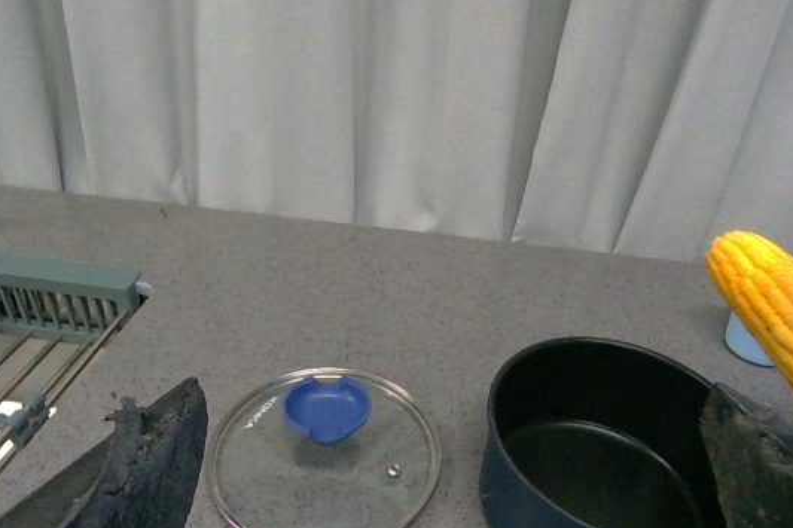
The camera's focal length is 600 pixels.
Prompt: Move the end effector until it points at the pot at pixel <598, 484> — how far in each direction, sideways and vertical, in inches?
Response: 5.4 inches to the right and 10.5 inches down

Prompt: Should the TCP slide left or right to align with the corn at pixel <787, 304>?
Response: Right

Prompt: How far is the corn at pixel <787, 304> beyond where the jaws currently end, along the gripper axis, in inches?
Response: Approximately 7.1 inches

Prompt: How much more must the gripper move forward for its fingers to be level with the pot at pixel <598, 484>, in inches?
Response: Approximately 8.7 inches

